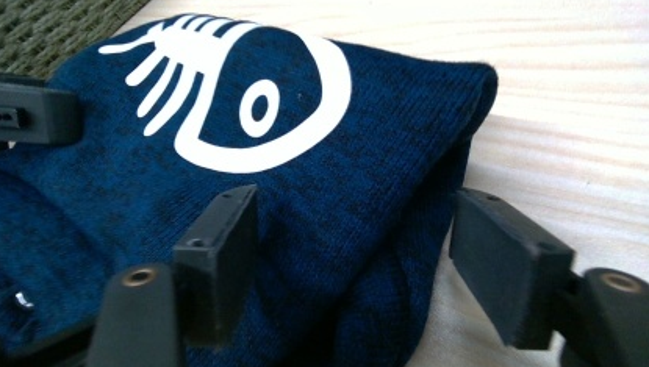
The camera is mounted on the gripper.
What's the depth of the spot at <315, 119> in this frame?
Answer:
Approx. 105 mm.
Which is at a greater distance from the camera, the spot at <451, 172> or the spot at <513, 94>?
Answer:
The spot at <513, 94>.
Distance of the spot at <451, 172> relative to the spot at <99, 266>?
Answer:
Approx. 112 mm.
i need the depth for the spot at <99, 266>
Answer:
Approx. 106 mm.
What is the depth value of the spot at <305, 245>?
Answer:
Approx. 92 mm.
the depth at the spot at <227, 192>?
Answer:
Approx. 87 mm.
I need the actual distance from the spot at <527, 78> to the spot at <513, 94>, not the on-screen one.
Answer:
Approx. 11 mm.
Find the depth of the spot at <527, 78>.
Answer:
Approx. 146 mm.
